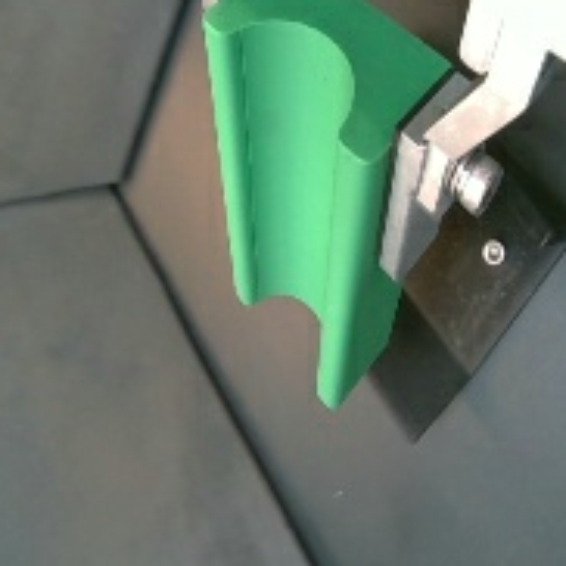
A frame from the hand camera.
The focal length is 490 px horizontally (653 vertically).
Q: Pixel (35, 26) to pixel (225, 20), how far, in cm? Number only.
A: 32.2
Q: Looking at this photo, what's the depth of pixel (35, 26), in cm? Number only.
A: 38.0
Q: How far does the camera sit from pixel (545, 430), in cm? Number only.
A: 23.4
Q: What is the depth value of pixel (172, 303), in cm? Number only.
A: 40.2
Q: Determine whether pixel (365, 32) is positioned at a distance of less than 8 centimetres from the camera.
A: nope
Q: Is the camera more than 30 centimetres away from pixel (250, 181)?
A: nope
